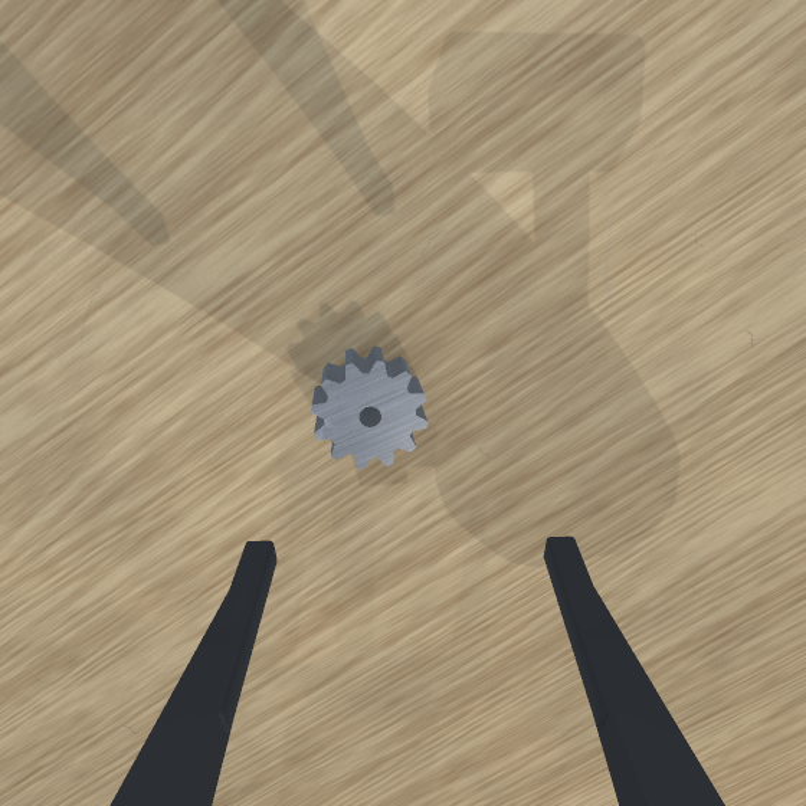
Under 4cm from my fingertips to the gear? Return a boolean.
false
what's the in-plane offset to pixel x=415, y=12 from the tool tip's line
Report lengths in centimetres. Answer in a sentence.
For the TCP to aim directly at pixel x=415, y=12, the required in-plane correction is 0.2cm right and 11.1cm up.
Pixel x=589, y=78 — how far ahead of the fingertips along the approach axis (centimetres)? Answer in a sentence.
Along the gripper's pointing direction, pixel x=589, y=78 lies ahead of the fingertips by 10.4cm.
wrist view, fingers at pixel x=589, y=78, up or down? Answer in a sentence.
The gripper, to aim squarely at pixel x=589, y=78, must move in the image up.
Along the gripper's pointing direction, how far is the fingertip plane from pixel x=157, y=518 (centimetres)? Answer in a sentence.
Looking down the gripper's axis, the fingertips are behind pixel x=157, y=518 by 6.2cm.
